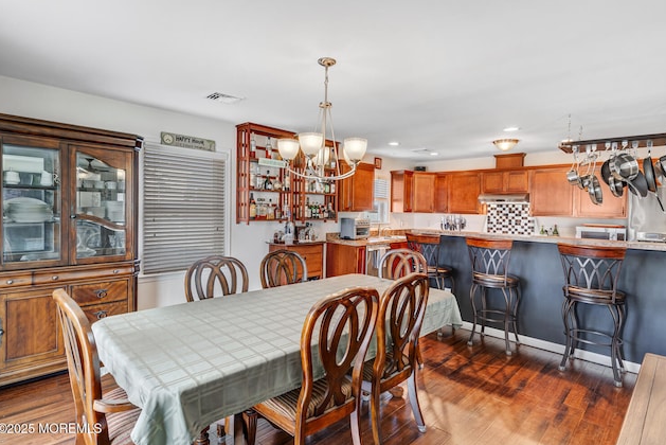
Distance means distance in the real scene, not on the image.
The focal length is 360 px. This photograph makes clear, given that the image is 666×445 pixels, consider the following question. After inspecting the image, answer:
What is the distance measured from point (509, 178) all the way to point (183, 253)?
5272 millimetres

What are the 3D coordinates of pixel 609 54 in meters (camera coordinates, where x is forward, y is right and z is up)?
(2.37, 1.81, 1.10)

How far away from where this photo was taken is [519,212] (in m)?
6.41

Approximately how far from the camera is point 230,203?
4.49m

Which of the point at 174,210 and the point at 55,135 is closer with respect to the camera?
the point at 55,135

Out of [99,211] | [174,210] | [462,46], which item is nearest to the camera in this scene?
[462,46]

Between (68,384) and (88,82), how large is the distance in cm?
251

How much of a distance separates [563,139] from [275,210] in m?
4.07

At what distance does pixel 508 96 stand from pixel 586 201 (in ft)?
10.7

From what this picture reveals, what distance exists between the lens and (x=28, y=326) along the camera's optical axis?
2.80 m

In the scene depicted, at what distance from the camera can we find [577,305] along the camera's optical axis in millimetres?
3563

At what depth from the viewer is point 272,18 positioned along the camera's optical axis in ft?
6.59

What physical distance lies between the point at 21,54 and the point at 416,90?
9.74 ft

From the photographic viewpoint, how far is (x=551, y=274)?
12.2 feet

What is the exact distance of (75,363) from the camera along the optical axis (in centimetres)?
153

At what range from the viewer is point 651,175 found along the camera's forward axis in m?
3.08

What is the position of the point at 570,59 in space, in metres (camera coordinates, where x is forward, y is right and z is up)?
(2.46, 1.62, 1.11)

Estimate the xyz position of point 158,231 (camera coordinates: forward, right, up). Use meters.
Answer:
(3.97, -1.92, -0.10)

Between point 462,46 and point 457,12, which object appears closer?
point 457,12

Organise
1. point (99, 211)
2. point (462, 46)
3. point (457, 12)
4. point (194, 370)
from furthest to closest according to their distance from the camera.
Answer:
1. point (99, 211)
2. point (462, 46)
3. point (457, 12)
4. point (194, 370)

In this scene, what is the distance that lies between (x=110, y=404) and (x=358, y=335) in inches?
42.6

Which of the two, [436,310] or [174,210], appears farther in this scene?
[174,210]

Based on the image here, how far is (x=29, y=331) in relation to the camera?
9.21ft
